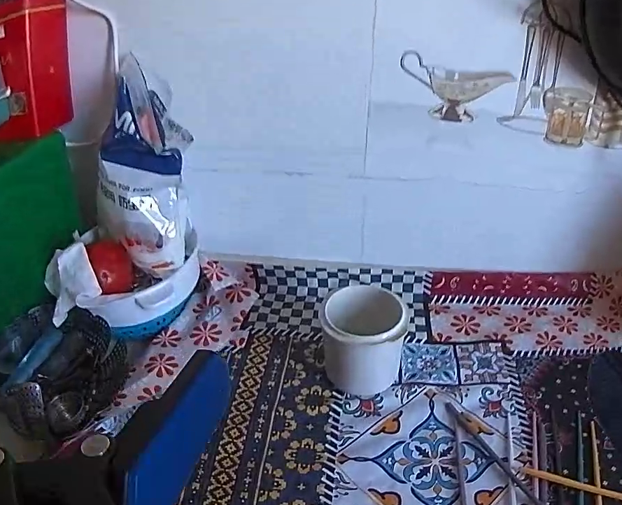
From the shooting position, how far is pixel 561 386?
42.9 cm

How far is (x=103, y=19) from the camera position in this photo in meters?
0.460

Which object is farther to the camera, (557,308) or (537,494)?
(557,308)

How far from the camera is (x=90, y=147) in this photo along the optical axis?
0.555 metres

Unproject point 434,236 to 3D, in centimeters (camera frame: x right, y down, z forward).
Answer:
(16.2, -2.2, 55.0)

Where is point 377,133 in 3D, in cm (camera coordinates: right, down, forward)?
(7.6, -14.0, 49.1)

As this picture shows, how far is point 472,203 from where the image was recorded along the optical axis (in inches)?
20.29

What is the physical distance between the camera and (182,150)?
45.2cm

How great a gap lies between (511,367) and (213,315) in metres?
0.378

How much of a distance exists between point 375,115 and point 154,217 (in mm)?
278

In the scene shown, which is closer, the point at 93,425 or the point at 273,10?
the point at 93,425

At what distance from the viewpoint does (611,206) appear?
1.564ft

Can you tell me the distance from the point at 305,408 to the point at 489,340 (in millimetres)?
248

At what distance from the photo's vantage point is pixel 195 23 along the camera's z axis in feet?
1.485

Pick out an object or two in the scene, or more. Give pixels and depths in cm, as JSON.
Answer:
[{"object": "basket", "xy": [59, 377], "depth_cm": 40.2}, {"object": "white ceramic cup", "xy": [364, 338], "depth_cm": 40.2}, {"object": "bag", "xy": [146, 181], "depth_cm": 43.7}]

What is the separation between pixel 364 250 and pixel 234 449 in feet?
1.024

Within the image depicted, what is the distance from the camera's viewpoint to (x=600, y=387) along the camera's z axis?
9.0cm

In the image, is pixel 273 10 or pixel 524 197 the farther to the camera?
pixel 524 197
